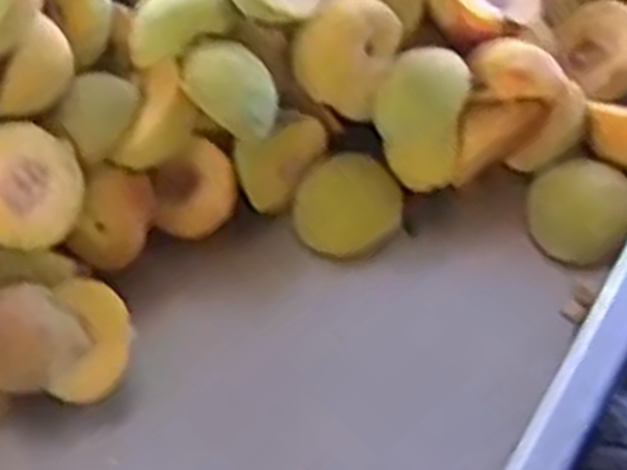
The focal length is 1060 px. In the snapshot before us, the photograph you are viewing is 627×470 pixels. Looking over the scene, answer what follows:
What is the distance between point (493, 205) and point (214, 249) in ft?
0.547

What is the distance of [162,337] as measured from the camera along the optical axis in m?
0.585

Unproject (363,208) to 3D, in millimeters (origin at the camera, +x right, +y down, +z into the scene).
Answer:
(28, -15, 597)

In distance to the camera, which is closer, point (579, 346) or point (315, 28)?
point (579, 346)

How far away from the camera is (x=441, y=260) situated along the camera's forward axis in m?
0.601

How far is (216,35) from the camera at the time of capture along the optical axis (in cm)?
55.9

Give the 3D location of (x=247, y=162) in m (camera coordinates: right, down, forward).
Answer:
(-0.036, -0.040, 0.588)

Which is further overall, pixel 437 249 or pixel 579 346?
pixel 437 249

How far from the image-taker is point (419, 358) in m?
0.560

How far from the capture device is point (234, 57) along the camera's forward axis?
1.774ft

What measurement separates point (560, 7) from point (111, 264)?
1.112 feet

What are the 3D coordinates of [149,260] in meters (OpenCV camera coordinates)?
(-0.098, 0.015, 0.638)

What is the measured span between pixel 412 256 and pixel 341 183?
0.191ft

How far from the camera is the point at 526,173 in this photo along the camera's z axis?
0.623 meters

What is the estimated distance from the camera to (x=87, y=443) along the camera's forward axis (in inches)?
21.36

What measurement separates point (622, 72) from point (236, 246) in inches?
9.77

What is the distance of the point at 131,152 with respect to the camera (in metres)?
0.570

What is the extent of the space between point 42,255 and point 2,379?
2.65 inches

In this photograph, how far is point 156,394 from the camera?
553mm

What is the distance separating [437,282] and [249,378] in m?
0.120

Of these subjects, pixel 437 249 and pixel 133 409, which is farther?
pixel 437 249
